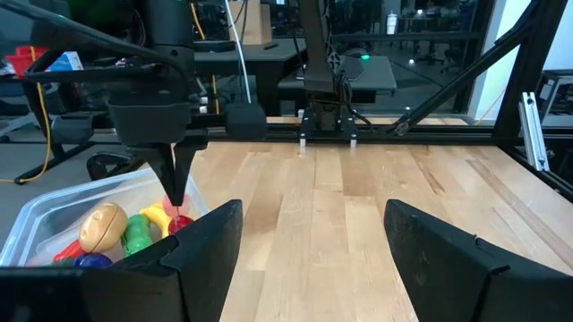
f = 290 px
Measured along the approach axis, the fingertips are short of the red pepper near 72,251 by 0.146 m.
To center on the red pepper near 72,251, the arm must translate left.
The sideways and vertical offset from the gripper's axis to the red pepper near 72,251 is 0.230 m left and 0.128 m down.
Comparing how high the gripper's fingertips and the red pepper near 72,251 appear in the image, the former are higher.
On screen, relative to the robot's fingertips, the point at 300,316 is lower.
